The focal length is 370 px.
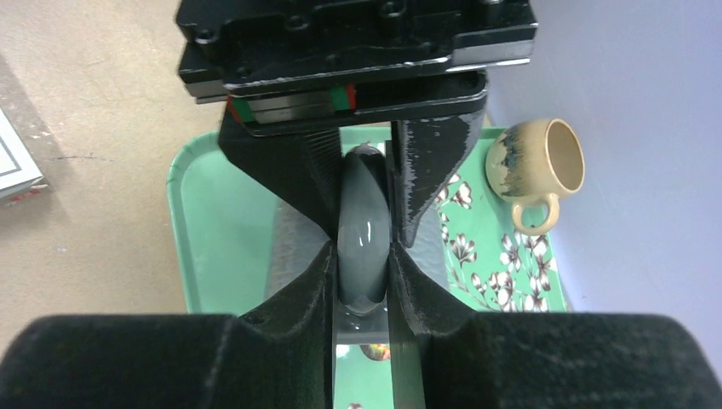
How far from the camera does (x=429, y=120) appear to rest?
9.2cm

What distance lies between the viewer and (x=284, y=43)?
0.083 meters

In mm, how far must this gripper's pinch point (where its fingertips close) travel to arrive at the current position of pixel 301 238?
33

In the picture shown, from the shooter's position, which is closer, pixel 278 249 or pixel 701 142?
pixel 278 249

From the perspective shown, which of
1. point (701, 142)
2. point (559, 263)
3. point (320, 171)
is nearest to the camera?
point (320, 171)

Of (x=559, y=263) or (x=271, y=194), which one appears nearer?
(x=271, y=194)

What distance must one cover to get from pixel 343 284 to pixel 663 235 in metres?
0.496

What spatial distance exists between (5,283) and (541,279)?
0.531 m

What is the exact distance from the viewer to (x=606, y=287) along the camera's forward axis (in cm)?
52.0

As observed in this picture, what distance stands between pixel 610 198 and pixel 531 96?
163mm

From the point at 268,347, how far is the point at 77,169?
27.1 cm

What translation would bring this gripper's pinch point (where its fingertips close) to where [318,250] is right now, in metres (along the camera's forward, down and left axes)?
(0.011, 0.002, 0.020)

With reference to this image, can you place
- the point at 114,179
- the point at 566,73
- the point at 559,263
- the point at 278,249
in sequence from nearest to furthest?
the point at 278,249
the point at 114,179
the point at 566,73
the point at 559,263

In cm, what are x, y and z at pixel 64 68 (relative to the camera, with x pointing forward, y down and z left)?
(23.9, -9.3, 19.8)

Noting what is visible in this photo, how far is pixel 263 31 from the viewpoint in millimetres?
84

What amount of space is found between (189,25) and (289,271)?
106mm

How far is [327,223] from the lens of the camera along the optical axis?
0.137m

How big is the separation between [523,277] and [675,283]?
18.2 cm

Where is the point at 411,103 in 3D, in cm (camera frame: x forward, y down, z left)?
(8.8, -2.5, -1.0)

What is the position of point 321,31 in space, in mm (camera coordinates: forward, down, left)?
(83, -40, 11)

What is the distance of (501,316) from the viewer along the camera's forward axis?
3.5 cm

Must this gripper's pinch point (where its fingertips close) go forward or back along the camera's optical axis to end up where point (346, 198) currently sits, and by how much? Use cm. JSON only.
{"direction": "back", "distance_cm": 1.9}

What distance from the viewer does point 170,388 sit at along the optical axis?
0.031 metres

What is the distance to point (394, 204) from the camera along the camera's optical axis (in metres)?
0.135

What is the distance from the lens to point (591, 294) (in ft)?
1.780

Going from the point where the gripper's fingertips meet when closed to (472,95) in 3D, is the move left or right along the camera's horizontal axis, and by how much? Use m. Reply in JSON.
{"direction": "right", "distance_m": 0.026}

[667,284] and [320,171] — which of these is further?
[667,284]
